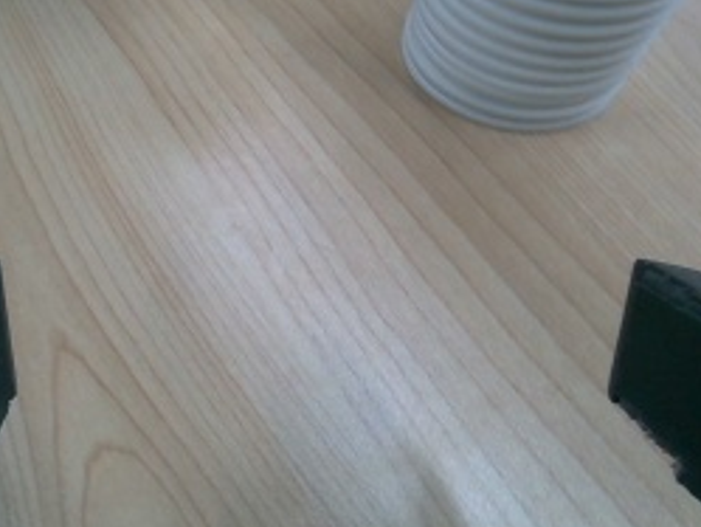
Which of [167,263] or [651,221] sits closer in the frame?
[167,263]

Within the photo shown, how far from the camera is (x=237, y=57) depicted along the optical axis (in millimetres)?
205

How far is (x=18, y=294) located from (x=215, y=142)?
7.3cm

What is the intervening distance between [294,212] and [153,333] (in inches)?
2.08

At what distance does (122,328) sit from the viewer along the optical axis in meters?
0.151

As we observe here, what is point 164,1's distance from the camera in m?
0.216

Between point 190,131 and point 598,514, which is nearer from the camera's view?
point 598,514

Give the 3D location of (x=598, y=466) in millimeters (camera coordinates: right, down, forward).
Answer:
(55, 46, 151)

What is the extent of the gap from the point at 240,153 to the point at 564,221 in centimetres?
9.6

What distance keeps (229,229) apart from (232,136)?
0.035 metres

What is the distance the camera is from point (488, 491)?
0.144 meters

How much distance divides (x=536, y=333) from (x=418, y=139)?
6.9 centimetres

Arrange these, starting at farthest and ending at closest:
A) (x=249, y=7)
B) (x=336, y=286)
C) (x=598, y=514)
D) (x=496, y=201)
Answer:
(x=249, y=7) → (x=496, y=201) → (x=336, y=286) → (x=598, y=514)

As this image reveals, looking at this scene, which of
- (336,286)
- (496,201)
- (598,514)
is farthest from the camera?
(496,201)

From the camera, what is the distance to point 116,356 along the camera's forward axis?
5.80 inches

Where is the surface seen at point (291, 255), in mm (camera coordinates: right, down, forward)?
(-17, -2, 168)

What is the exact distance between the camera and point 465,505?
0.142 metres

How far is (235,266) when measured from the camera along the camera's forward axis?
0.164m

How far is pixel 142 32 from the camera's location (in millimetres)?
206

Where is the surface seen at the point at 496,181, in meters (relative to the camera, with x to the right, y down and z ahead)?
(0.042, -0.024, 0.189)

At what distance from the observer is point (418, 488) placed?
0.467 ft

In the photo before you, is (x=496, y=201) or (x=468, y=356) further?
(x=496, y=201)
